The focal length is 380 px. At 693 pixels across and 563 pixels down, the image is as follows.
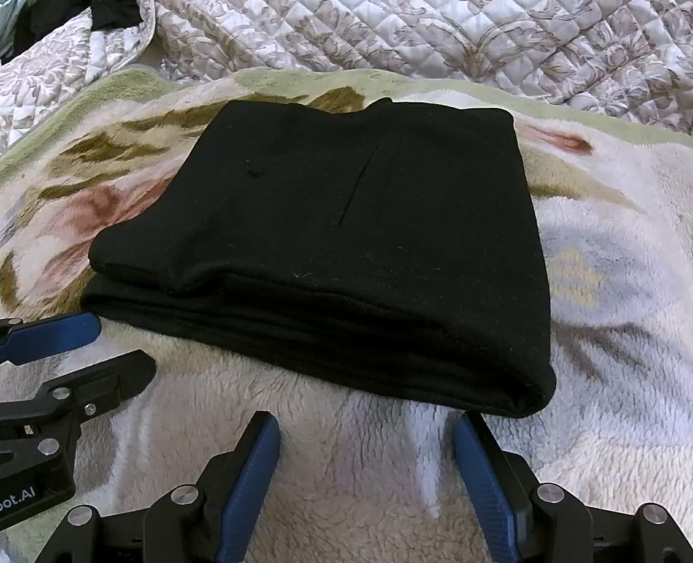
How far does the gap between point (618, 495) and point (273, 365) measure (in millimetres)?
129

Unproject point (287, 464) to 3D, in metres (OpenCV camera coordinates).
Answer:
(-0.019, 0.057, 0.108)

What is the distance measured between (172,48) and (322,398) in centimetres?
57.7

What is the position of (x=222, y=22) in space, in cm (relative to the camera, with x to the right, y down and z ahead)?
(-16.8, -35.3, 40.1)

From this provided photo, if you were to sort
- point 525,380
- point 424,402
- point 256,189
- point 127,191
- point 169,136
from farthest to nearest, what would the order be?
point 169,136, point 127,191, point 256,189, point 424,402, point 525,380

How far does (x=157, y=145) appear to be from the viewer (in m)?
0.314

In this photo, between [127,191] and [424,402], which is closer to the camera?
[424,402]

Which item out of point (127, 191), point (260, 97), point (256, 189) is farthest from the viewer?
point (260, 97)

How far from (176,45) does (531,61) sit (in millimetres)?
477

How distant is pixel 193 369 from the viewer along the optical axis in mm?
136

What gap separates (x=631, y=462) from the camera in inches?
3.44

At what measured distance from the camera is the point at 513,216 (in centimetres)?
14.2

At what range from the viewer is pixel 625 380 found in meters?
0.110

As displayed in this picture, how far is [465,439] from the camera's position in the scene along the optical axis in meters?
0.099

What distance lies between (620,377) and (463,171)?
11.5cm

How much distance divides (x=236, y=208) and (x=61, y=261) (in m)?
0.179

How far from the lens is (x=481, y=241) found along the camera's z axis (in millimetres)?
133

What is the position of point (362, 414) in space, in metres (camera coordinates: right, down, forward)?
(0.005, 0.044, 0.118)

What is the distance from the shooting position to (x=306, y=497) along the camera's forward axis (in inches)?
3.94

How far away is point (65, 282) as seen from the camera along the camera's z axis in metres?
0.202

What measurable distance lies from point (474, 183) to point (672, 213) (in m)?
0.163

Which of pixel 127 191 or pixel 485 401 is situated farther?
pixel 127 191

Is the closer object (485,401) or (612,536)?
(612,536)
